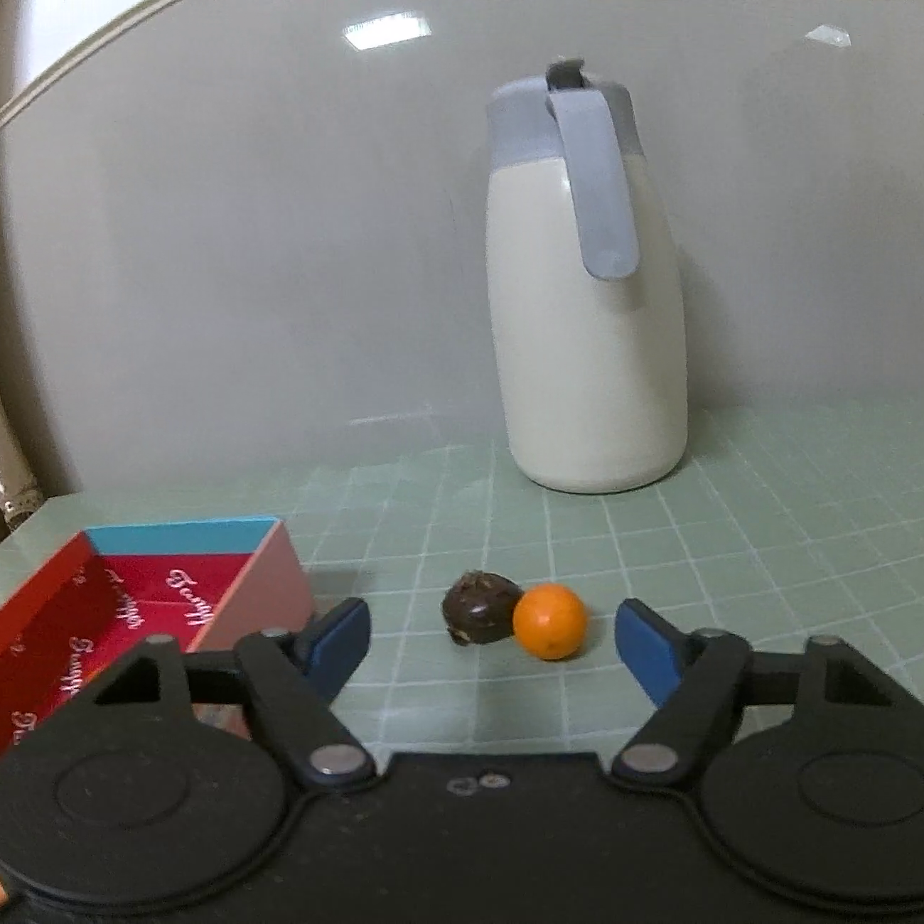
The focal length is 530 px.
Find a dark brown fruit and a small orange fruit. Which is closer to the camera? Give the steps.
Dark brown fruit: at (480, 605), depth ≈ 22.5 cm
Small orange fruit: at (548, 618), depth ≈ 20.4 cm
Comparison: 20.4 < 22.5
Answer: small orange fruit
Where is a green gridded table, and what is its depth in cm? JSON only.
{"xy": [793, 568], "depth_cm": 23.7}
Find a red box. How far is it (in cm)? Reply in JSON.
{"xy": [139, 605], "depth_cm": 27.4}
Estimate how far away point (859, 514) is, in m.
0.26
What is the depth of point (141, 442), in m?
0.51
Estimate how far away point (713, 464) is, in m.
0.35
